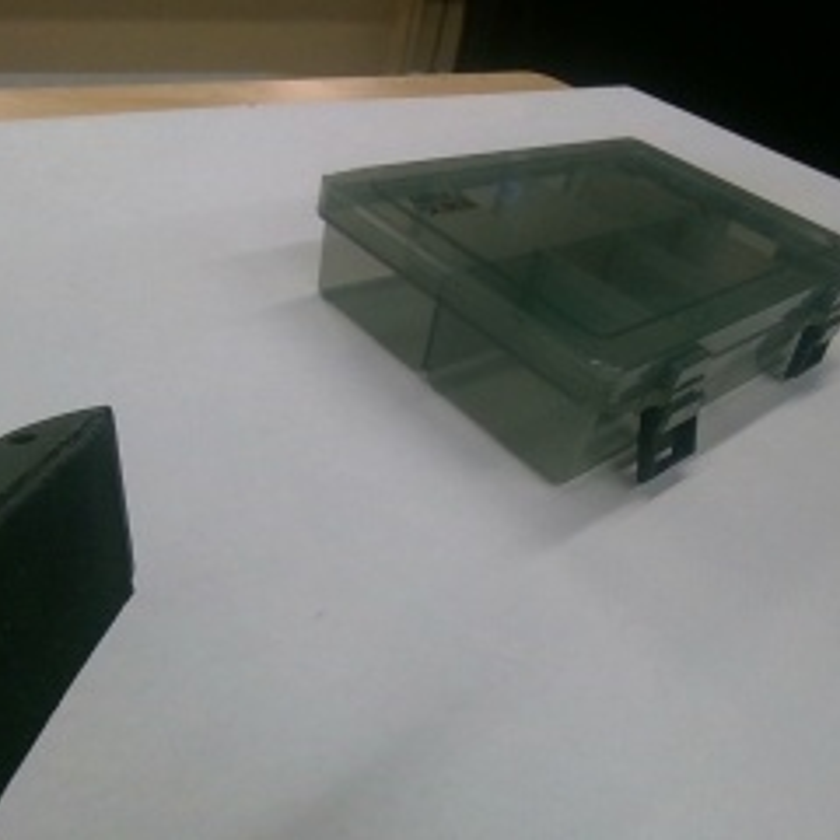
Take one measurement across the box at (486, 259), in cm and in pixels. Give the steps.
Actual span: about 17.0 cm
Endpoints: (322, 182), (743, 380)
Apparent span = sqrt((743 - 322)^2 + (380 - 182)^2) = 465 px
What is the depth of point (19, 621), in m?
0.07
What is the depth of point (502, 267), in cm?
24.2
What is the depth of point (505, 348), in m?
0.22
